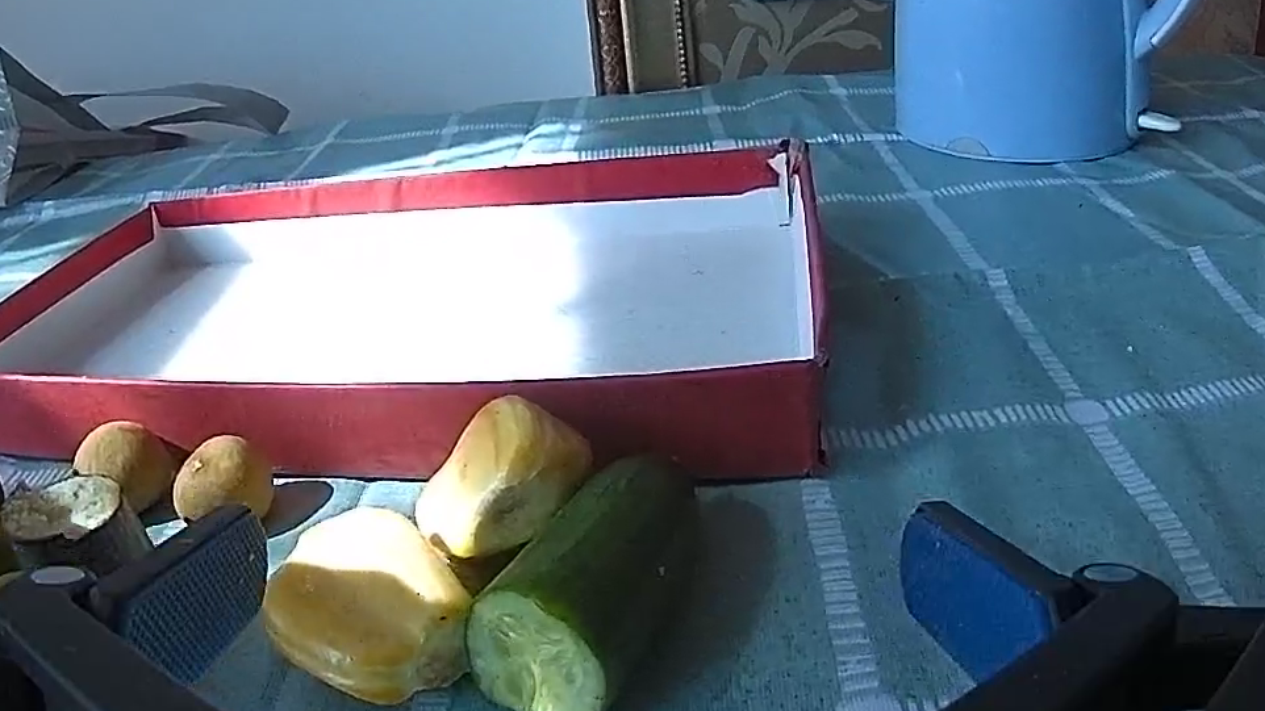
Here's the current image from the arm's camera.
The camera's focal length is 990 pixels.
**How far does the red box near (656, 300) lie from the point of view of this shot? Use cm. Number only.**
36.4

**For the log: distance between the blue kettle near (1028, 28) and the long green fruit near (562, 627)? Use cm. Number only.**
42.7

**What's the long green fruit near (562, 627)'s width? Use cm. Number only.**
3.2

